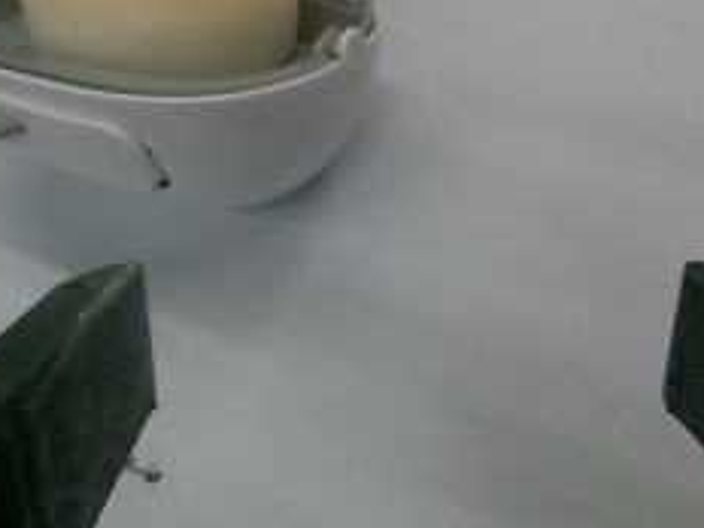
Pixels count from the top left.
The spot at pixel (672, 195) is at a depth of 16.1 cm.
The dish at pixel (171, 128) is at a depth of 13.4 cm.
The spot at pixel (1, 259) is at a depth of 19.7 cm.
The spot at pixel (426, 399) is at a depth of 14.9 cm.
